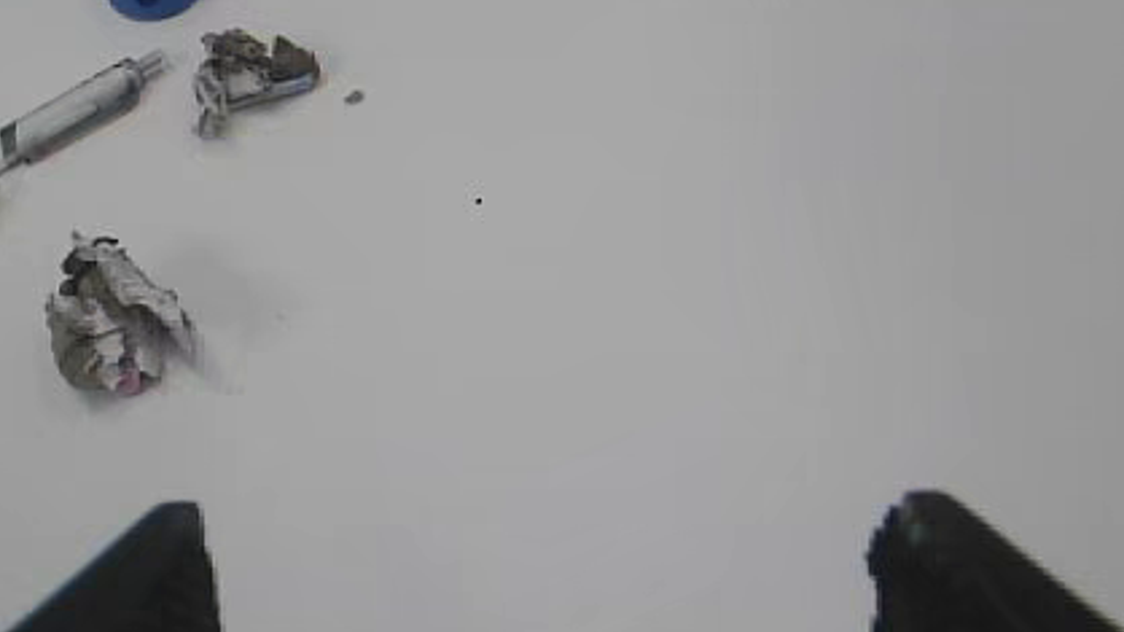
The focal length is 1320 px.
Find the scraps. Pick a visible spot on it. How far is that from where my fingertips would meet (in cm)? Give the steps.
Where the fingertips would meet: pixel (541, 535), depth ≈ 12.1 cm
Scraps: pixel (122, 318), depth ≈ 37.7 cm
Forward = object depth - fingertip depth = 37.7 - 12.1 = 25.6 cm
Right of the fingertips ≈ -12.2 cm
Down from the fingertips ≈ -0.8 cm
Distance = sqrt(forward^2 + right^2 + down^2) = sqrt(25.6^2 + (-12.2)^2 + (-0.8)^2) = 28.4 cm
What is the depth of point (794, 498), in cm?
36.2
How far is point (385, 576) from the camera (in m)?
0.35
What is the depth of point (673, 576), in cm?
34.9
